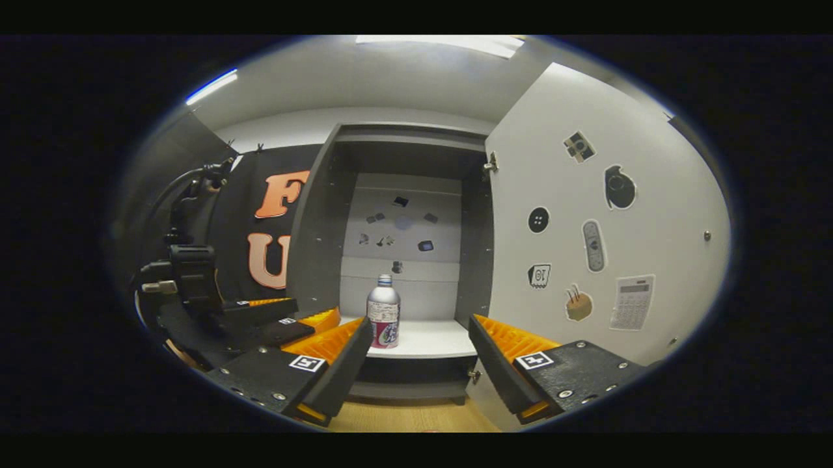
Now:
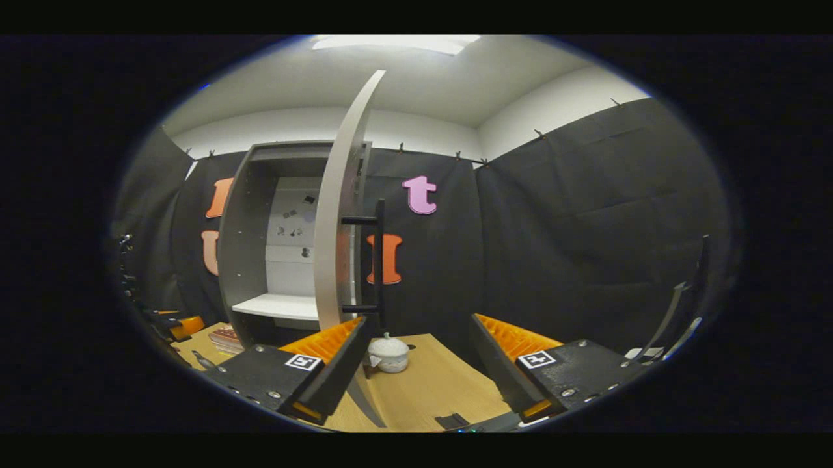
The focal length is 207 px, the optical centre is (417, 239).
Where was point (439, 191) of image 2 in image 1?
hidden
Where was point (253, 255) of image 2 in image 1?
[329, 268]
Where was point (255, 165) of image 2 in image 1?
[341, 148]
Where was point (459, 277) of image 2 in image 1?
hidden
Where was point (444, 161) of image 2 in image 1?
hidden
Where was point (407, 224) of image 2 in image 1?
hidden
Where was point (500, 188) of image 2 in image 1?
hidden
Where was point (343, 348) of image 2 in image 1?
on the gripper
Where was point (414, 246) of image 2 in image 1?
hidden
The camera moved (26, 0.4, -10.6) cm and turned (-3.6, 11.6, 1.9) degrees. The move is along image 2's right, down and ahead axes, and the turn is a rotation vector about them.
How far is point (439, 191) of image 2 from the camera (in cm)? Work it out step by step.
Same point in image 1: hidden, so can't triangulate
Depth ≈ 129.3 cm
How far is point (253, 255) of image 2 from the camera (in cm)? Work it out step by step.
Same point in image 1: (329, 268)
Lens distortion: too large to triangulate
Depth ≈ 58.7 cm
